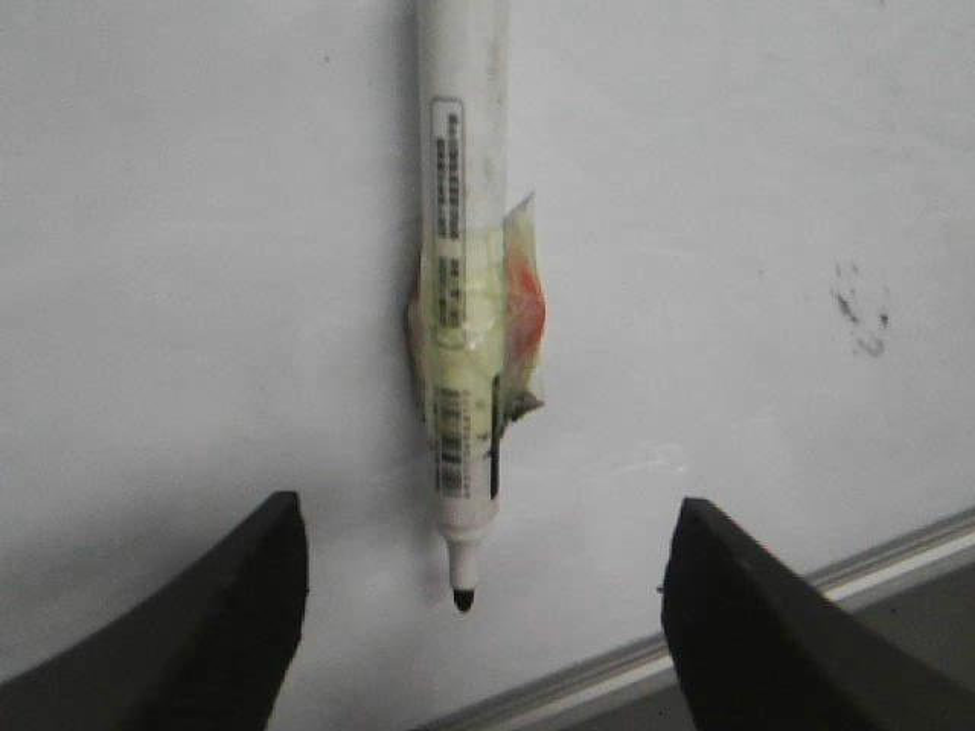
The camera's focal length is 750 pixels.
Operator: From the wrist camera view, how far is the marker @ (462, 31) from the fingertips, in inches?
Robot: 3.3 inches
